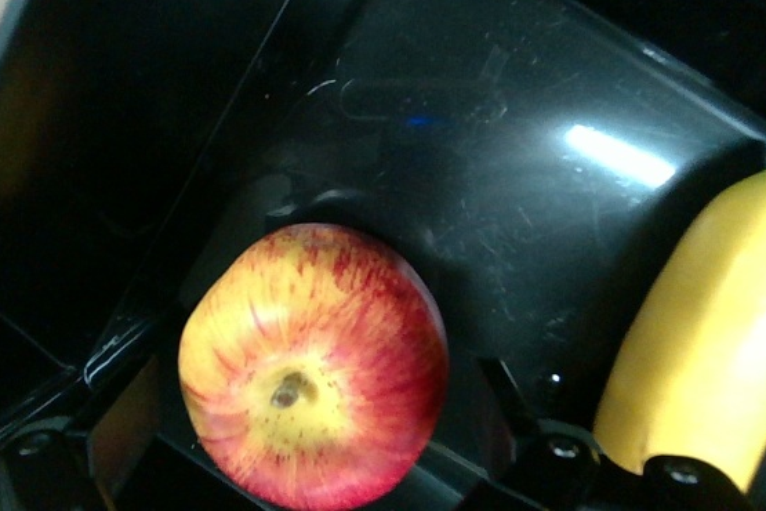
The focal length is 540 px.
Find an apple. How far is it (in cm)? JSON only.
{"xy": [315, 358], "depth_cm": 12.6}
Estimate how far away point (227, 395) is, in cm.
13.0
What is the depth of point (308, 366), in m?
0.13
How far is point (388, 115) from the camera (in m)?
0.18
